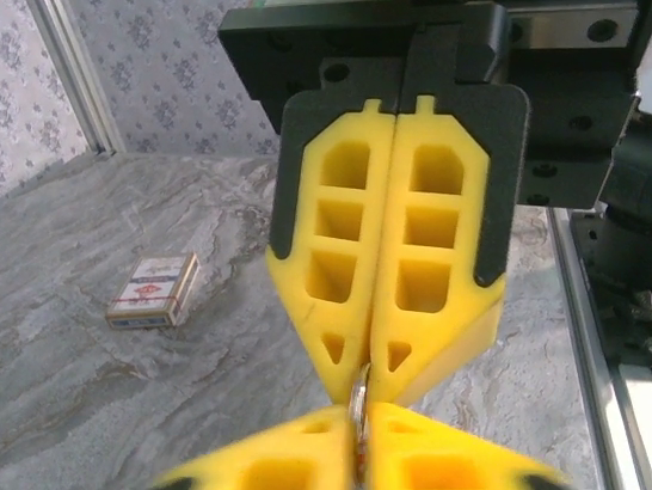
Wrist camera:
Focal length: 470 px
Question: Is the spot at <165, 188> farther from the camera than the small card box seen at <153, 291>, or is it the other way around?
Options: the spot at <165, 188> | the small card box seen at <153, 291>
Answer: the spot at <165, 188>

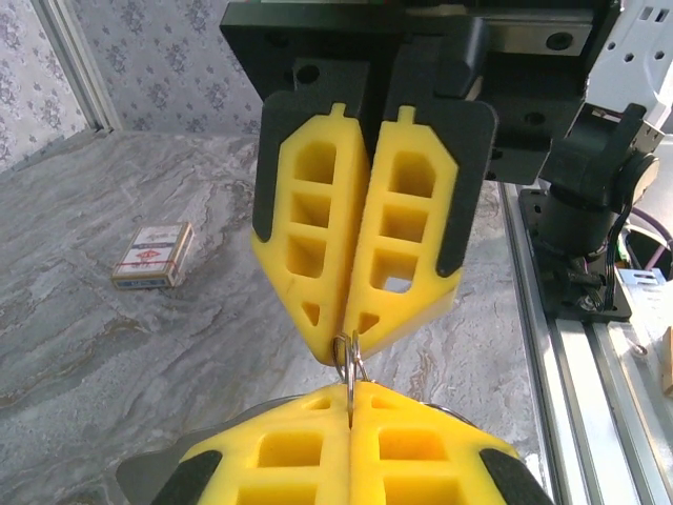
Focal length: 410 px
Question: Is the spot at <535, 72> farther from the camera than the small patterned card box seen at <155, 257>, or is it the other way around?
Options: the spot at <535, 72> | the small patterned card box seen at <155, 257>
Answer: the small patterned card box seen at <155, 257>

